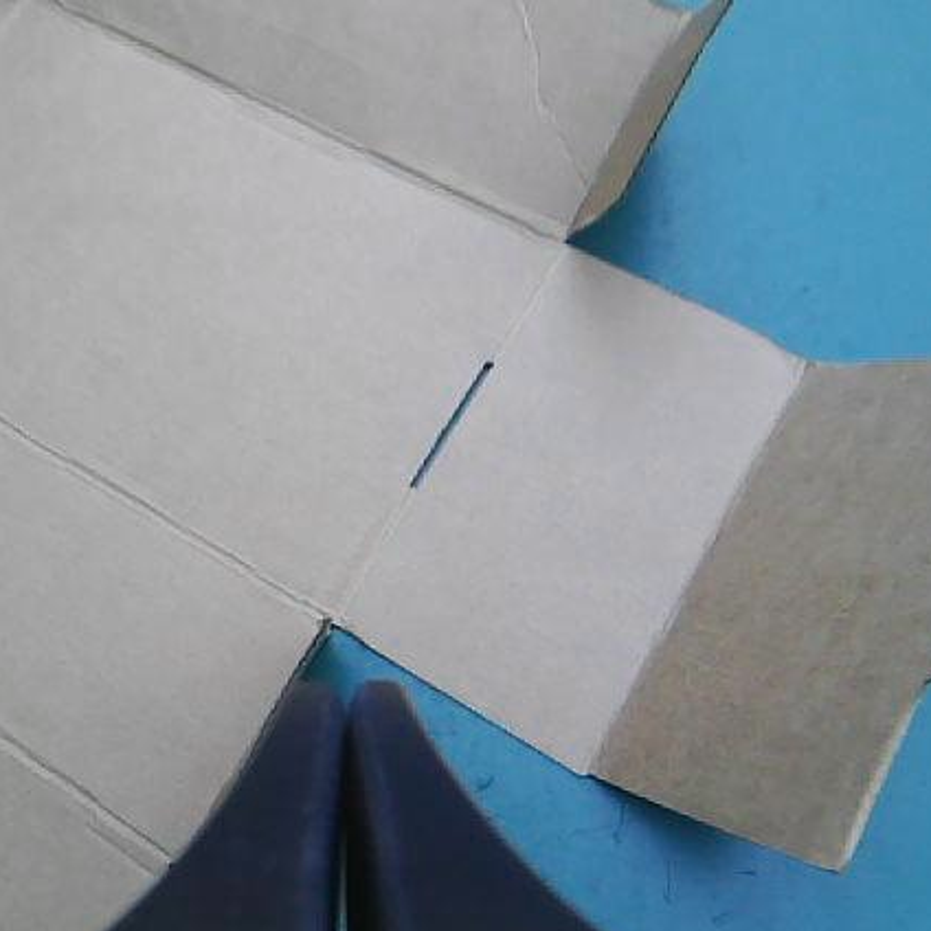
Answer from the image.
[request] Toward which side of the frame must the brown box at 176,330 be moved to get to the teal-green cover at 901,198? Say left or right.
[reply] right
[request] With this view, which vertical direction should the gripper go to avoid bumping into the teal-green cover at 901,198?
[reply] down
